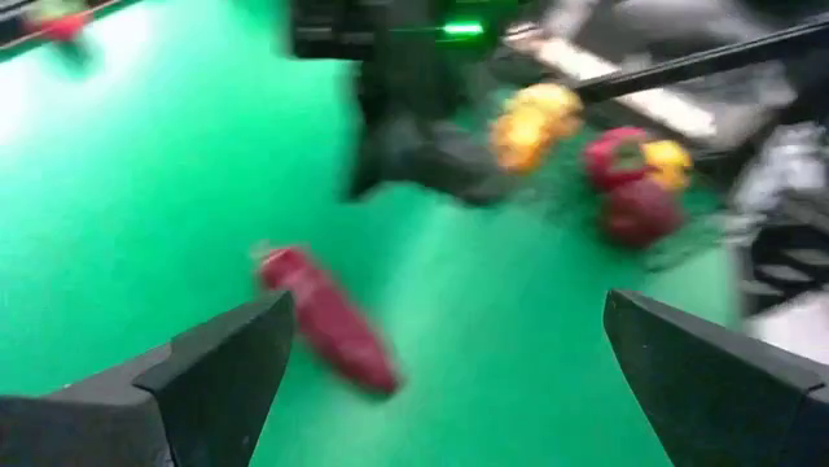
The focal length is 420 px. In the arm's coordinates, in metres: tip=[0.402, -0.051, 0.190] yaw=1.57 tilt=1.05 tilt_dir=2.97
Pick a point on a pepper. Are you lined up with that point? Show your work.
Pepper: pixel (334, 322)
Spot straight below the gripper: (341, 462)
Error right in the image ≈ -0.017 m
Error up in the image ≈ 0.081 m
Image right, in the arm's axes = (cos(yaw), sin(yaw)) = (cos(1.57), sin(1.57)) = (0.001, 1.000)
Image up, in the arm's axes = (-sin(yaw), cos(yaw)) = (-1.000, 0.001)
Move = error right × image right + error up × image up = -0.017 × (0.001, 1.000) + 0.081 × (-1.000, 0.001) = (-0.081, -0.017) m
Target = tip + move = (0.402, -0.051) + (-0.081, -0.017) = (0.321, -0.068) m
Distance to move = √((-0.081)² + (-0.017)²) = 0.083 m
Lined up (within 0.02 m)? 0.083 ≥ 0.02, so no
